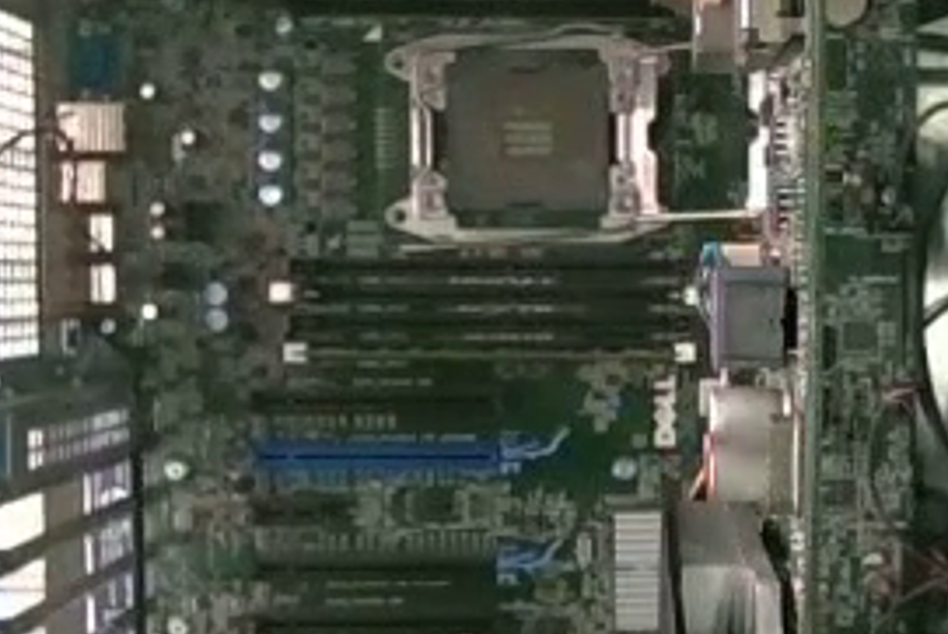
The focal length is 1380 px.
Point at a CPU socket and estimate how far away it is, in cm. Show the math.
Position in the image: (529, 124)
Opposite edges: (412, 137), (650, 132)
Size in the image = √((650 - 412)² + (137 - 132)²) = 238 px
Physical size ≈ 8.7 cm
Depth = focal length · physical size / size in the image = 1380 · 8.7 / 238 = 50.4 cm
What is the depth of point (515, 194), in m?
0.505
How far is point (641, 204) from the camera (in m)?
0.500
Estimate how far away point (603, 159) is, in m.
0.505
